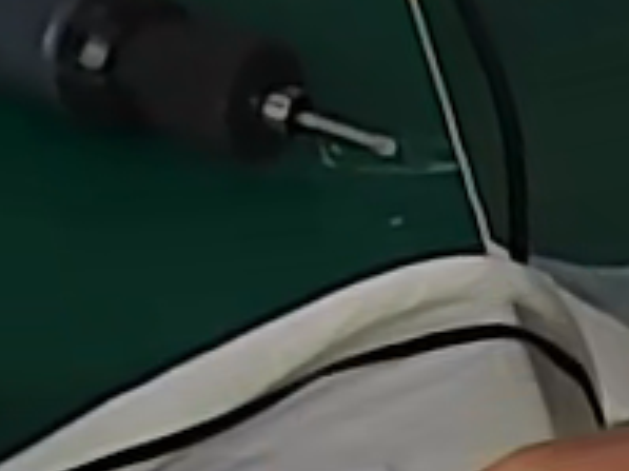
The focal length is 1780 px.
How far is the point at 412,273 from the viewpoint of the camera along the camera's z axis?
1.314 ft

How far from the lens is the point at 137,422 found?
1.236 ft

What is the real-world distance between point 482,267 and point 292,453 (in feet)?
0.21

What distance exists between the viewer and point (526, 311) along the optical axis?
409mm

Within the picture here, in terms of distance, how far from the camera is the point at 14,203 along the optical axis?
462 mm

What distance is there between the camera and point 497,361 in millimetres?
391

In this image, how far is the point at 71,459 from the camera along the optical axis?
0.37 metres

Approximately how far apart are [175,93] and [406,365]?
10.5cm

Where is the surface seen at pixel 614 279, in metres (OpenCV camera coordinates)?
(0.152, 0.022, 0.892)

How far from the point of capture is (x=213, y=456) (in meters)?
0.38

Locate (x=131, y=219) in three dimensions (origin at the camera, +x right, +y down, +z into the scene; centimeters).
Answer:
(-4.5, -0.4, 45.1)

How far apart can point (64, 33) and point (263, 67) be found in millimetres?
56

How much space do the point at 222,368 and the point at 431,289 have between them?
0.05m

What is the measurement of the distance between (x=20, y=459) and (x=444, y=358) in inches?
3.60

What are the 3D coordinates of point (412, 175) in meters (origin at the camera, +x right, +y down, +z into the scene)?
(0.025, -0.015, 0.449)

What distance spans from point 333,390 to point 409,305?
29 millimetres

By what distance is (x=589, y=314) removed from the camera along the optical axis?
0.90 m

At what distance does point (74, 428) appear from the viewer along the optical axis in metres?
0.38
